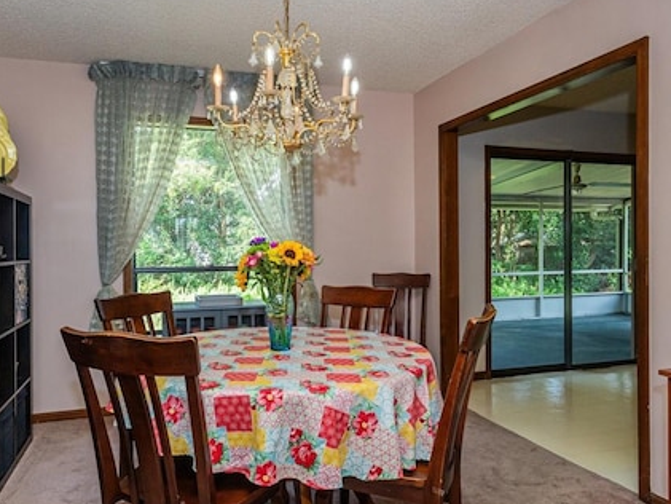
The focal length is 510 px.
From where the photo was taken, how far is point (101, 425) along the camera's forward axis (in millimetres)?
1536

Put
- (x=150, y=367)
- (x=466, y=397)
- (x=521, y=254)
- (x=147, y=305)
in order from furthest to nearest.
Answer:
(x=521, y=254), (x=147, y=305), (x=466, y=397), (x=150, y=367)

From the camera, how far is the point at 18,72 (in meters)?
3.51

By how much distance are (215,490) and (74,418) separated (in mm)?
2609

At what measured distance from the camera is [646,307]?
2.60 metres

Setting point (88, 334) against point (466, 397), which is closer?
point (88, 334)

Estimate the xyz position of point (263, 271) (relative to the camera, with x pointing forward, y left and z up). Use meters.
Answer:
(2.04, 0.29, -0.08)

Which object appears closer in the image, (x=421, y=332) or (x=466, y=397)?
(x=466, y=397)

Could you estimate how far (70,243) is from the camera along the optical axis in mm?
3599

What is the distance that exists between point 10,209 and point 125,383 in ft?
6.73

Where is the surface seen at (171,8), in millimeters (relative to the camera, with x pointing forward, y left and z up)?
(2888, 942, 1385)

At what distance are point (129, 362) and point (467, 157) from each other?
13.4 ft

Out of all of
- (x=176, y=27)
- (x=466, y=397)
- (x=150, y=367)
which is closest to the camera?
(x=150, y=367)

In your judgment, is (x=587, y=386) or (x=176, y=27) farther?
(x=587, y=386)

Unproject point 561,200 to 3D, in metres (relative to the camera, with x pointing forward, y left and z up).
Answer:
(5.26, -2.24, 0.51)

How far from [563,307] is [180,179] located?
3886 millimetres

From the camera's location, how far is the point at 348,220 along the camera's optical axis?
172 inches

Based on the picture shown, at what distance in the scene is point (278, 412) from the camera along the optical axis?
5.22ft

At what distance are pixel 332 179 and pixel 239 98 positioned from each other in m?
1.00

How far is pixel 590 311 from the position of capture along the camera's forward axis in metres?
5.51

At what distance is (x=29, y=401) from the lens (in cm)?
317

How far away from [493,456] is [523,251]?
2.69 m

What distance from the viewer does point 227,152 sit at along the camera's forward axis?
3.89 meters
